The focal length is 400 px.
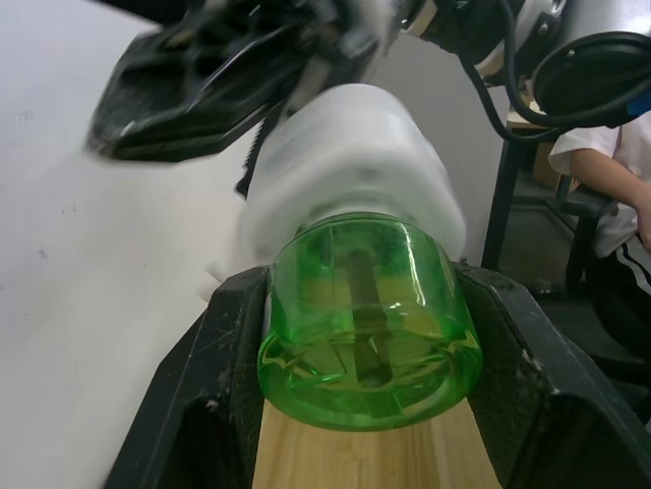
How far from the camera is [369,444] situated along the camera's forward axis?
31.6 cm

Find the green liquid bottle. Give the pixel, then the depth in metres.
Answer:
[366,325], 0.066 metres

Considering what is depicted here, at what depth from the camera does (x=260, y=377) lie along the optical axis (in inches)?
2.85

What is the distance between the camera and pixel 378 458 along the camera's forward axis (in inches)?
12.00

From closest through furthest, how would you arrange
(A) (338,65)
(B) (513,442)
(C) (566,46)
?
(B) (513,442) → (A) (338,65) → (C) (566,46)

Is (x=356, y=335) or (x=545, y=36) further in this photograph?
(x=545, y=36)

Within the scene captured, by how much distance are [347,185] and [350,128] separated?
0.041 feet

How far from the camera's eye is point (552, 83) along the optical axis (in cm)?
21.7

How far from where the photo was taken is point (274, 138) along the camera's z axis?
3.81 inches

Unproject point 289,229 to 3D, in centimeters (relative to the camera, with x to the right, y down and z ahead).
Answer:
(-0.8, -0.3, 9.3)

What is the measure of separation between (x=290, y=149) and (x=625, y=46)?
0.206 m

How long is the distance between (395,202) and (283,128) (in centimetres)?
3.2

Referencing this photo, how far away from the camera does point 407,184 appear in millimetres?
88

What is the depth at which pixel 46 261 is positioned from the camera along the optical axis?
0.244m

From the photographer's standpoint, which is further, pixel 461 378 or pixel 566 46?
pixel 566 46

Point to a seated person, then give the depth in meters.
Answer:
(610, 194), 0.893 meters

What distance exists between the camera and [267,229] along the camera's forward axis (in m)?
0.094

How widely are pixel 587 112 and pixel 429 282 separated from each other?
0.683 ft

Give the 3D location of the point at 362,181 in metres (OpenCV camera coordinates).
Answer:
(0.008, -0.013, 0.087)
